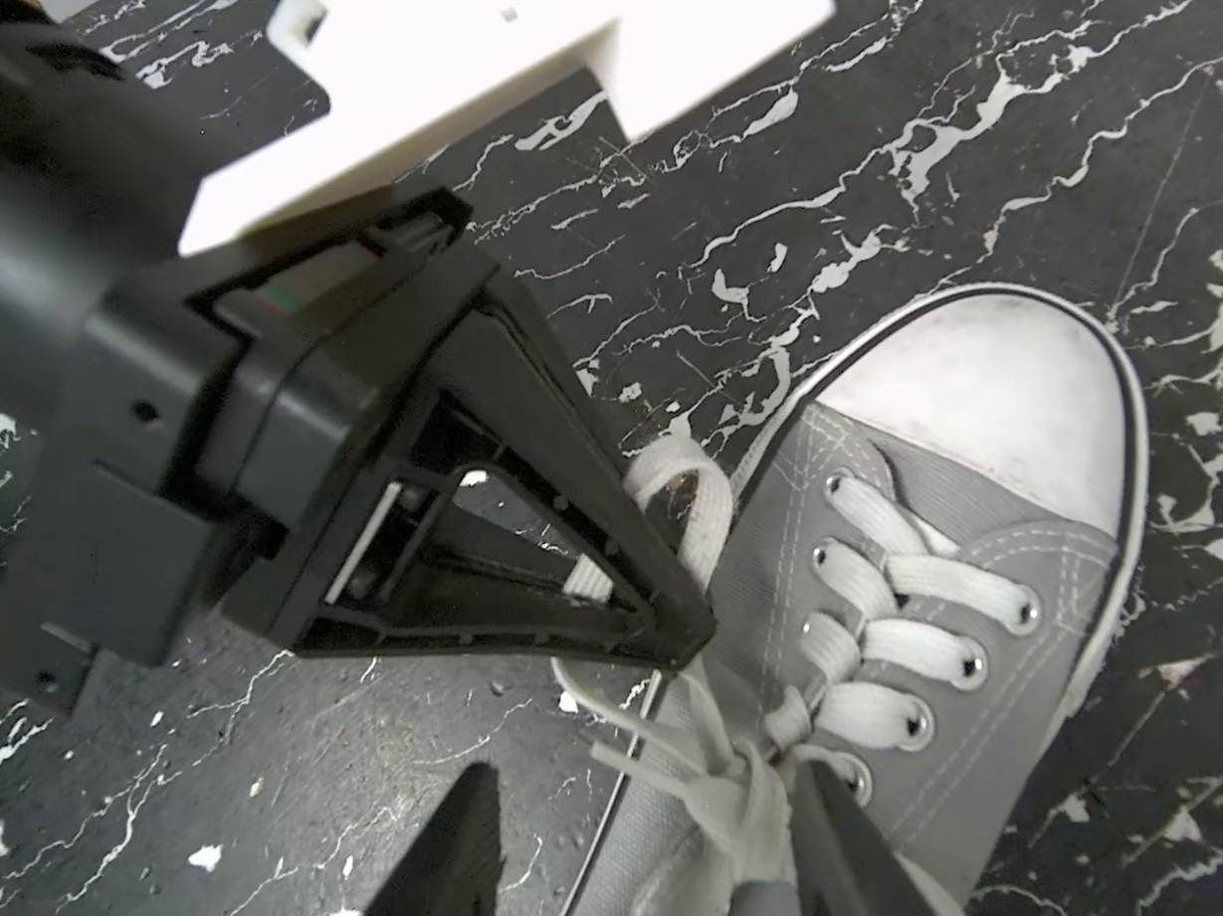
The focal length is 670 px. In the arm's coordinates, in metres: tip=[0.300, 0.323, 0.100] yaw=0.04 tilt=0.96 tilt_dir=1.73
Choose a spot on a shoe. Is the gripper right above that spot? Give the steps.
Shoe: pixel (918, 569)
Going straight down, the gripper lands at: (705, 798)
Offset right in the picture: about 0.046 m
Offset up in the picture: about 0.039 m
Picture right, in the arm's axes = (cos(yaw), sin(yaw)) = (cos(0.04), sin(0.04)) = (0.999, 0.040)
Picture up, in the arm's axes = (-sin(yaw), cos(yaw)) = (-0.040, 0.999)
Move = offset right * picture right + offset up * picture up = 0.046 * (0.999, 0.040) + 0.039 * (-0.040, 0.999) = (0.044, 0.041) m
New position = tip + move = (0.300, 0.323) + (0.044, 0.041) = (0.344, 0.364) m
Length of the move = sqrt(0.044^2 + 0.041^2) = 0.060 m
Lined up (within 0.02 m)? 0.060 >= 0.02, so no
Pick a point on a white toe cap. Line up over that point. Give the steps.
White toe cap: pixel (991, 378)
Going straight down, the gripper lands at: (705, 798)
Offset right in the picture: about 0.070 m
Offset up in the picture: about 0.082 m
Picture right, in the arm's axes = (cos(yaw), sin(yaw)) = (cos(0.04), sin(0.04)) = (0.999, 0.040)
Picture up, in the arm's axes = (-sin(yaw), cos(yaw)) = (-0.040, 0.999)
Move = offset right * picture right + offset up * picture up = 0.070 * (0.999, 0.040) + 0.082 * (-0.040, 0.999) = (0.067, 0.085) m
New position = tip + move = (0.300, 0.323) + (0.067, 0.085) = (0.367, 0.408) m
Length of the move = sqrt(0.067^2 + 0.085^2) = 0.108 m
Lined up before the move (within 0.02 m)? 0.108 >= 0.02, so no
